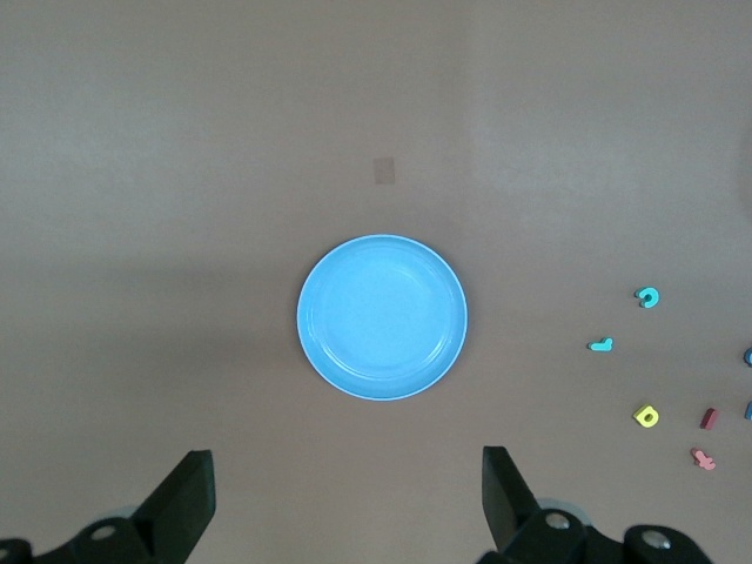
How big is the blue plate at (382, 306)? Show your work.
True size ≈ 19.9 cm
Edge pixels: (297, 317), (467, 317)
Size in the image = 467 - 297 = 170 px
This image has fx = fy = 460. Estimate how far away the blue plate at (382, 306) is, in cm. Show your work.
Depth = focal length × true size / size in the image = 460 × 19.9 / 170 = 53.8 cm
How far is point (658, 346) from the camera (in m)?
0.566
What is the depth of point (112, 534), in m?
0.102
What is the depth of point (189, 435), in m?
0.574
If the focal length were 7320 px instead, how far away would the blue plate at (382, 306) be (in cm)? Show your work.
Depth = focal length × true size / size in the image = 7320 × 19.9 / 170 = 856.9 cm
